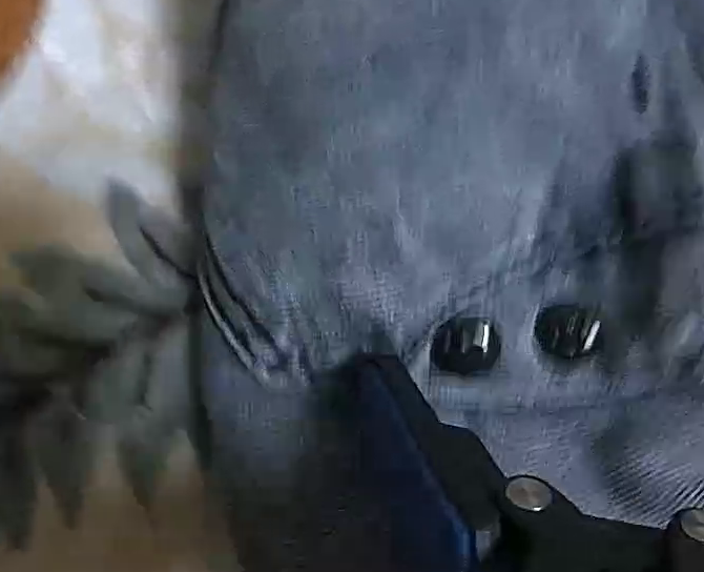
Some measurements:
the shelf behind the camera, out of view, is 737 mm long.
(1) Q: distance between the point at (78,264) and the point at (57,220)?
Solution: 0.012 m
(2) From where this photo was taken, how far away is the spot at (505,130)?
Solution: 0.128 m
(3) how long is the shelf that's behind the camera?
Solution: the shelf is 737 mm long.
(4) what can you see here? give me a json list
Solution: ["blue-grey denim-like garment", "two black buttons", "leaf-patterned surface", "part of a gripper"]
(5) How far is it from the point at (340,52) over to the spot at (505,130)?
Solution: 0.038 m
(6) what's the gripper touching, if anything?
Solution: looks like the blue-grey fabric
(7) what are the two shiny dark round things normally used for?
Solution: they look like buttons, which are used to fasten clothing.
